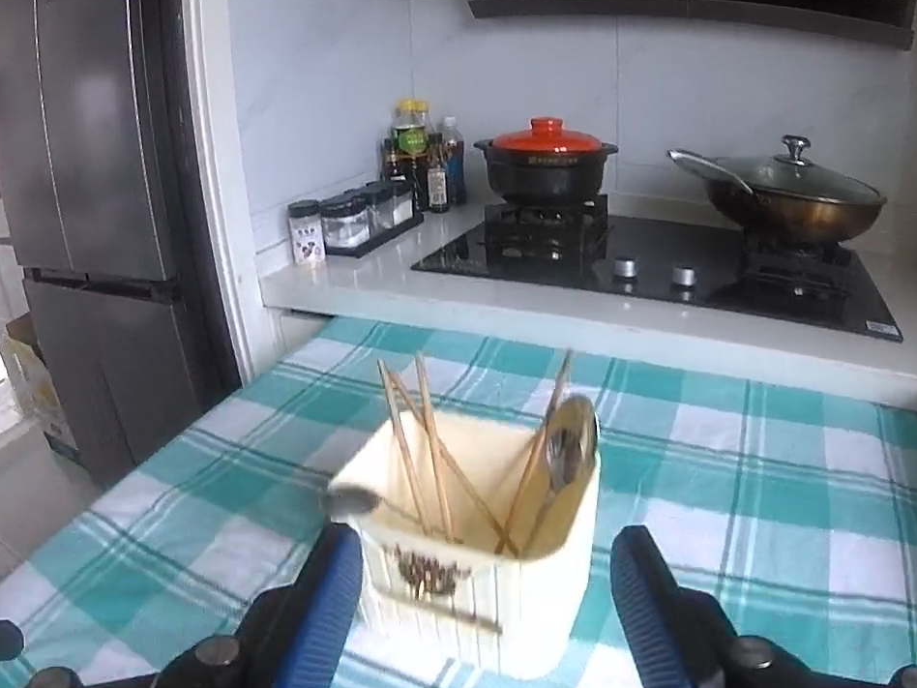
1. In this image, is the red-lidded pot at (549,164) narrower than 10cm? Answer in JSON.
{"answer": false}
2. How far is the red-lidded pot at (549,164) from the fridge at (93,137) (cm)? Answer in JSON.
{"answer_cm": 88.2}
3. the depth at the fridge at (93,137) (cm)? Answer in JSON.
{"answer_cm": 91.5}
